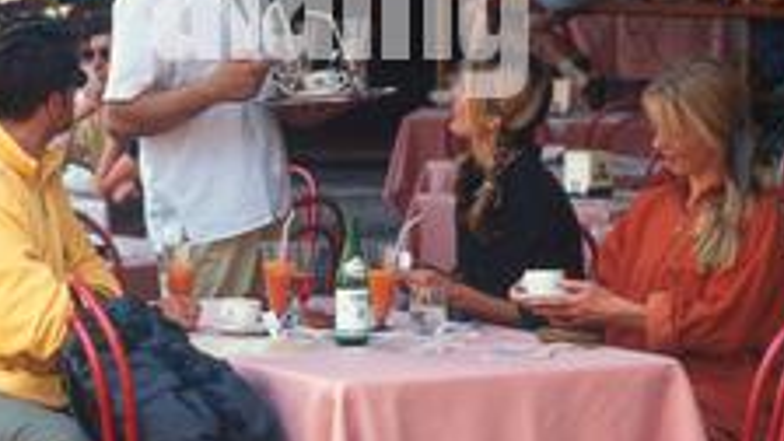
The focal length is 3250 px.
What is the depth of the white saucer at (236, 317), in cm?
682.0
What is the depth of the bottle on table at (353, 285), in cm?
664.8
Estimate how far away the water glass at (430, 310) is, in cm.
692.2
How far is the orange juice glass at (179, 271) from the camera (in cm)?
686.3
